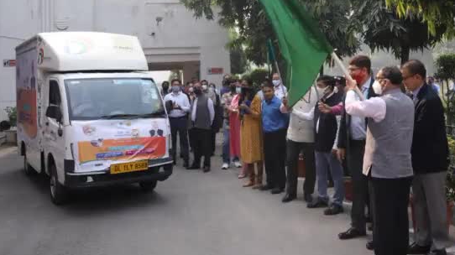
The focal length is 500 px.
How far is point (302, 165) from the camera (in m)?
8.672
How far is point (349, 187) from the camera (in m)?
7.027
